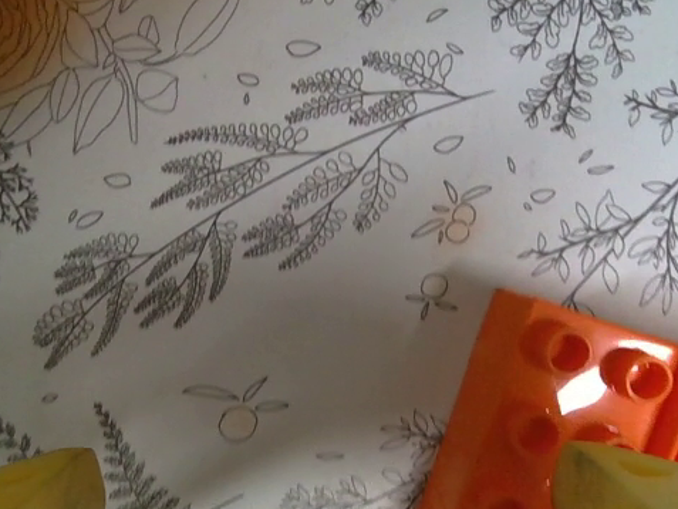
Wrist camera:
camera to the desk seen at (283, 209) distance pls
Somewhere near 118 mm.
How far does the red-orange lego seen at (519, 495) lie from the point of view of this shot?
104 mm from the camera.
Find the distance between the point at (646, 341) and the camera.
107 mm, roughly.
